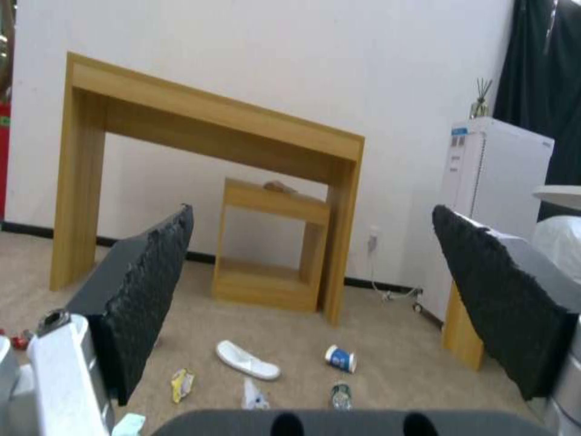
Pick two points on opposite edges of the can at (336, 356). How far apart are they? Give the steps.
Real span ≈ 12.6 cm
Edges: (326, 352), (356, 365)
Apparent span = √((356 - 326)² + (365 - 352)²) = 33 px
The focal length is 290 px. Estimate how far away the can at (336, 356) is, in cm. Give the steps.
Depth = focal length · real span / apparent span = 290 · 12.6 / 33 = 110.7 cm
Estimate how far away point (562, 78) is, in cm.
244.6
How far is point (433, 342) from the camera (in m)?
1.642
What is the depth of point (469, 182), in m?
1.718
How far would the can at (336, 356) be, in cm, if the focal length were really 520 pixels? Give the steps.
Depth = focal length · real span / apparent span = 520 · 12.6 / 33 = 198.5 cm
